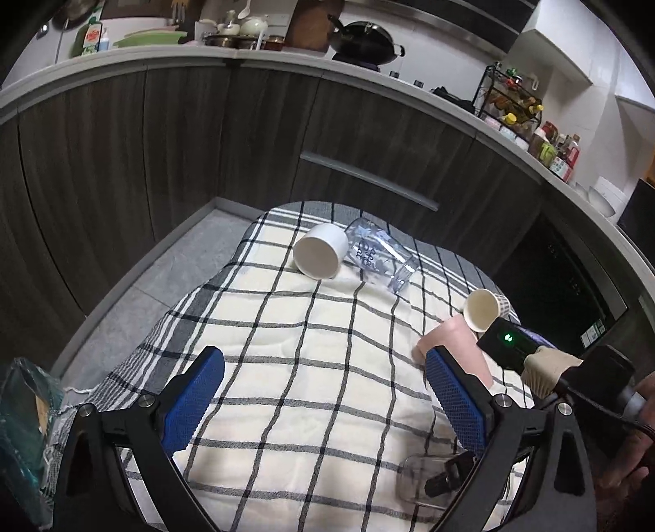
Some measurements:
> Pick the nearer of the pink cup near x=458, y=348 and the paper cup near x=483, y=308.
the pink cup
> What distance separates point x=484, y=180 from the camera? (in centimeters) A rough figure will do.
77 cm
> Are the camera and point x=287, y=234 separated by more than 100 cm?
no
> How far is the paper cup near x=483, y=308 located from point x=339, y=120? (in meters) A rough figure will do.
0.79 m
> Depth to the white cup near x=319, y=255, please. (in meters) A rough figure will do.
0.34 m
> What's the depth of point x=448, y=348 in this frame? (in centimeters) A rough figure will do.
27 cm
